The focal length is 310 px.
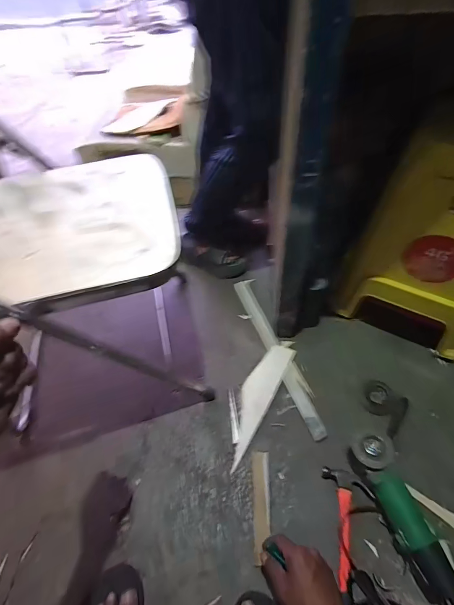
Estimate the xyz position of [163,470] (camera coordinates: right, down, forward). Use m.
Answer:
(-0.137, 0.364, 0.678)

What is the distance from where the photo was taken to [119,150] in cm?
131.7

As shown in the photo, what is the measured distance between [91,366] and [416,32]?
1.02 meters

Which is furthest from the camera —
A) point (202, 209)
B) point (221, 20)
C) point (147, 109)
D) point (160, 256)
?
point (147, 109)

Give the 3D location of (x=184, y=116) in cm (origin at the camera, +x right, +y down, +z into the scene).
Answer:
(-16.8, -74.1, 124.4)

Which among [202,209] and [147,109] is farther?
[147,109]

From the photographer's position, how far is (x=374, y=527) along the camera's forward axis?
0.60 m

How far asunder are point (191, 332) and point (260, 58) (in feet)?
2.09

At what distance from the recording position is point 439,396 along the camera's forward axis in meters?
0.74

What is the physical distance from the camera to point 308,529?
23.76 inches

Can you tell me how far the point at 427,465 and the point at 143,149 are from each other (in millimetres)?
1423

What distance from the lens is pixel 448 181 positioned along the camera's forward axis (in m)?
0.56

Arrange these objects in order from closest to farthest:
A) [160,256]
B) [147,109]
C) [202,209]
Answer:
[160,256], [202,209], [147,109]

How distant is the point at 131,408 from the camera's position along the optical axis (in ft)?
2.46

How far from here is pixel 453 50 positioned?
793 millimetres

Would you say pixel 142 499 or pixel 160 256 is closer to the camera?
pixel 160 256

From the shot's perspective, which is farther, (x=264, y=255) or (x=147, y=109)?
(x=147, y=109)

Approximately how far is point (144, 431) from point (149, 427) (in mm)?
13

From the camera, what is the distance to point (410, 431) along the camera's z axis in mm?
715

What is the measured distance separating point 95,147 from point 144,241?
1054mm

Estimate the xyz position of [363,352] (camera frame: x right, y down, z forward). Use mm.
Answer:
(348, 128, 801)

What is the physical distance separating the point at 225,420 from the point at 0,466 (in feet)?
1.63

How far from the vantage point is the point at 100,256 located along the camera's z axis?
0.48 meters
